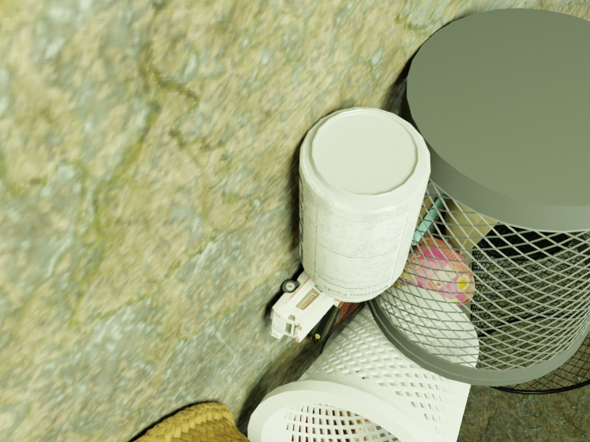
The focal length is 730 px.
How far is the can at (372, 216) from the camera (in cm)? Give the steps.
Opposite edges: (363, 107), (363, 301)
Real size ≈ 12.9 cm
Size in the image = 301 − 107 = 194 px
Distance = focal length × real size ÷ size in the image = 730 × 12.9 ÷ 194 = 48.5 cm
